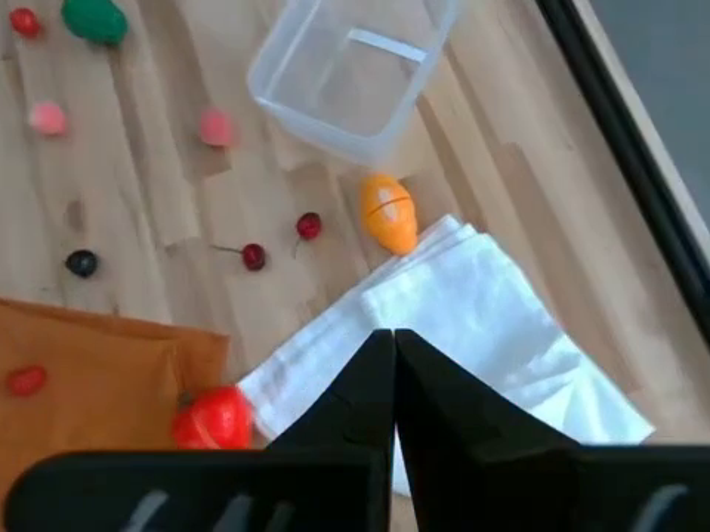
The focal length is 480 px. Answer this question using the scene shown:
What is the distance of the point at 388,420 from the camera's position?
0.07 meters

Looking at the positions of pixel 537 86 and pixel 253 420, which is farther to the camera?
pixel 537 86

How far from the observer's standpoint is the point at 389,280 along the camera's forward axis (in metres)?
0.41

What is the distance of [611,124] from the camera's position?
0.41m

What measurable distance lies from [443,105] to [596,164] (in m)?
0.14

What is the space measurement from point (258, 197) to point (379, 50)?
17.9cm

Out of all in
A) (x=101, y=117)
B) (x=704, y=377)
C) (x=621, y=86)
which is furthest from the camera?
(x=101, y=117)

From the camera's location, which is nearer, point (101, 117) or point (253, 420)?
point (253, 420)

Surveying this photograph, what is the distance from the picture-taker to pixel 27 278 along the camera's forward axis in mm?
432

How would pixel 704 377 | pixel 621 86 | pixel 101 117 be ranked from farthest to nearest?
pixel 101 117 > pixel 621 86 > pixel 704 377

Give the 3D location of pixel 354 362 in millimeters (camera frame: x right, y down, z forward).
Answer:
(0, 17, 87)

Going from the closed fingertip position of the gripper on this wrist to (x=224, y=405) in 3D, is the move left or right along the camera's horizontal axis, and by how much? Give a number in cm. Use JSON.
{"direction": "left", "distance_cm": 10.7}

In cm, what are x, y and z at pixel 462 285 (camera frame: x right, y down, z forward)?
(8.9, 1.7, 39.9)

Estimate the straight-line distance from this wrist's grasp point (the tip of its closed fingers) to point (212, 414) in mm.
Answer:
280

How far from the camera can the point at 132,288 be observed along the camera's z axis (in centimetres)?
42.4

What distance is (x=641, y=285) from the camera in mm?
394

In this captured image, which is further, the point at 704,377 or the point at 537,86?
the point at 537,86

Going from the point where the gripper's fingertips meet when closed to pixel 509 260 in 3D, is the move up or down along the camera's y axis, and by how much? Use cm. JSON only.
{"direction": "up", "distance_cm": 2.3}

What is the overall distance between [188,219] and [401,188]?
0.633ft

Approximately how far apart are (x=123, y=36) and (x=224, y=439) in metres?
0.39

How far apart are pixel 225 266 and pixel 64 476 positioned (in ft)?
1.31

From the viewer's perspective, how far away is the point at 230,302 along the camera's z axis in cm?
41.6

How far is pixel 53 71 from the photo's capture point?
47.2cm

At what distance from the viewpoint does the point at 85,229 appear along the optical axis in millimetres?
438

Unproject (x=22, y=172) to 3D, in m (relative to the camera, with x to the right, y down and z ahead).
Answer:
(-0.317, -0.089, 0.453)

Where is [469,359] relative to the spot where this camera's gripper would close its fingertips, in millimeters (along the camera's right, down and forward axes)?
(81, 56, 275)

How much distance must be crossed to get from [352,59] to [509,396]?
0.33 meters
